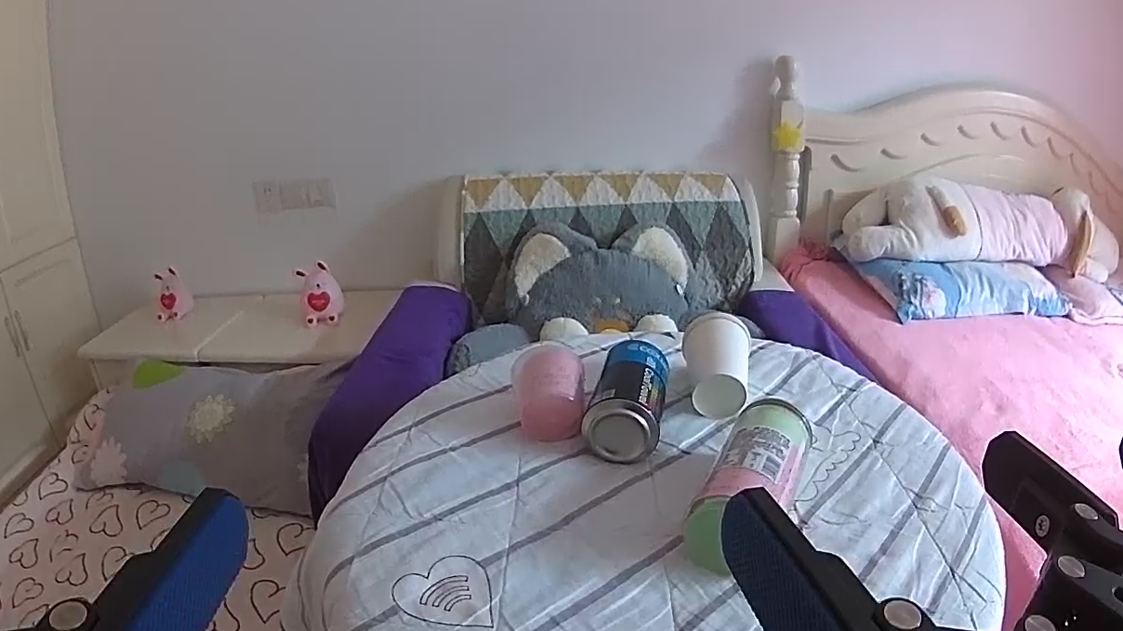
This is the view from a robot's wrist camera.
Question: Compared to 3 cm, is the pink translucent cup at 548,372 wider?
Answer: yes

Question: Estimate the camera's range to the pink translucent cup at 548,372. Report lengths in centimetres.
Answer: around 49.7 cm

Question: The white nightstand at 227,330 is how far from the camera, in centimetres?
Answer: around 142.5 cm

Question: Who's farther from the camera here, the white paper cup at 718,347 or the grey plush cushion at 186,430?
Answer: the grey plush cushion

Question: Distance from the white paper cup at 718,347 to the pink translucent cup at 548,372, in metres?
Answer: around 0.167 m

